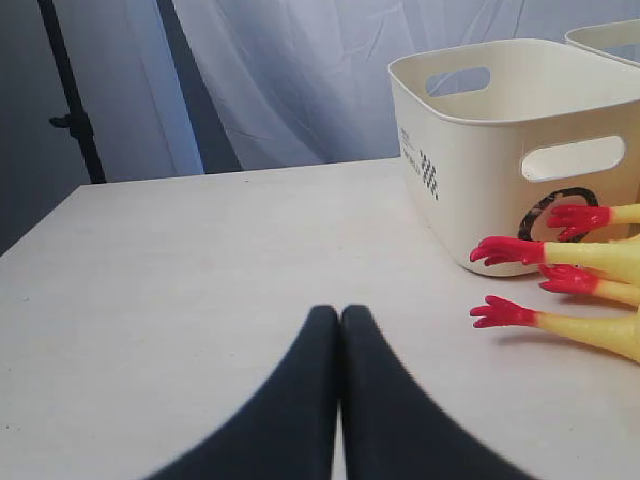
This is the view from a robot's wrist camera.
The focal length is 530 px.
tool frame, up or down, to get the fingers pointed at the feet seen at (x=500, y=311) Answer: down
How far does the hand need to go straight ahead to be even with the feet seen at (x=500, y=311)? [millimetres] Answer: 220 millimetres
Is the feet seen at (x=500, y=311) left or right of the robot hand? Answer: right
